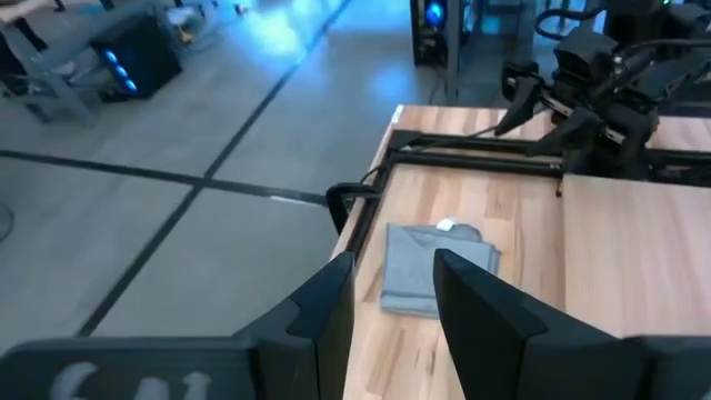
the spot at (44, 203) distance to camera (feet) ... 7
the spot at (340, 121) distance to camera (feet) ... 8
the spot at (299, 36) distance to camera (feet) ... 11
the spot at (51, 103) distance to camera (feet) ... 10
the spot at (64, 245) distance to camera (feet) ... 7
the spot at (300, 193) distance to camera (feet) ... 6
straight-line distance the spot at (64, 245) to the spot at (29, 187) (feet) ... 3
